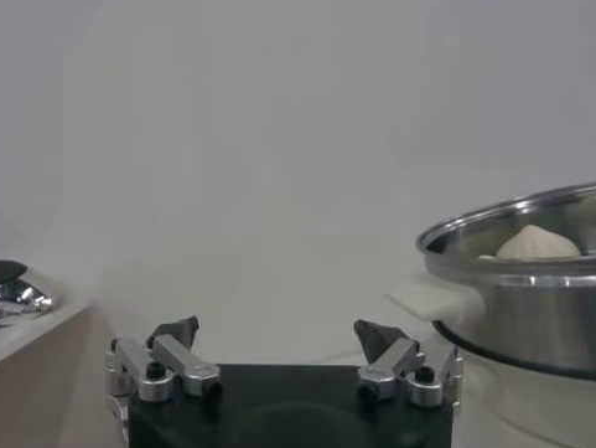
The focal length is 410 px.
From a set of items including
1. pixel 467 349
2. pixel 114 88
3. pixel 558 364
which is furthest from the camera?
pixel 114 88

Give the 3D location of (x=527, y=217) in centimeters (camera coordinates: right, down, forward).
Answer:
(23.0, -0.6, 43.0)

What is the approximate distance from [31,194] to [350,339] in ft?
1.893

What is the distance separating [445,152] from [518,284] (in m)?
0.431

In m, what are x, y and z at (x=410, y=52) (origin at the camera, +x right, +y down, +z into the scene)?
(0.170, -0.259, 0.634)

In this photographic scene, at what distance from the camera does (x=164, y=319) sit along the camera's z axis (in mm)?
660

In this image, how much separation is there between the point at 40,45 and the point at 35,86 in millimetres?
65

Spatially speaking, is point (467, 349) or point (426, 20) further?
point (426, 20)

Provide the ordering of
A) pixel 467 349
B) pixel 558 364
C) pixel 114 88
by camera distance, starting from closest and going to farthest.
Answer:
pixel 558 364, pixel 467 349, pixel 114 88

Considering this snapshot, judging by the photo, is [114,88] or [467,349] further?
[114,88]

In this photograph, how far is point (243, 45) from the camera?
0.626 metres

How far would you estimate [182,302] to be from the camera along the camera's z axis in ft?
2.157

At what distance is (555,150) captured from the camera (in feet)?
2.157

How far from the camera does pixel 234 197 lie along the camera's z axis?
2.116ft

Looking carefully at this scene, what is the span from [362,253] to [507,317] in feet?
1.288

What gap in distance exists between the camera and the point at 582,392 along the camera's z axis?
248 mm

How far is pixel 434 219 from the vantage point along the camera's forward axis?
25.87 inches

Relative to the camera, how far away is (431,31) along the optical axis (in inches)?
24.92

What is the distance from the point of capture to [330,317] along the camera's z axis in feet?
2.180

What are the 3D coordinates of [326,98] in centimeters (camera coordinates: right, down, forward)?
(4.3, -19.3, 63.6)

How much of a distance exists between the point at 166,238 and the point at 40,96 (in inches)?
12.26

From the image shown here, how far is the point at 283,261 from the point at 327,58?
1.051 feet
